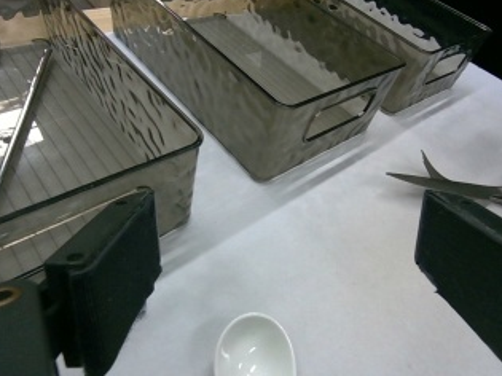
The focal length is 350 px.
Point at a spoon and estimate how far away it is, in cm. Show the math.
Location: (255, 356)
Opposite edges: (217, 344), (290, 344)
Size in pixels = 290 − 217 = 73 px
Actual size ≈ 3.9 cm
Distance = focal length × actual size ÷ size in pixels = 350 × 3.9 ÷ 73 = 18.7 cm
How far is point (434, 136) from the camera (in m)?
0.37
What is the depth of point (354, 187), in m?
0.30
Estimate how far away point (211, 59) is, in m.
0.25
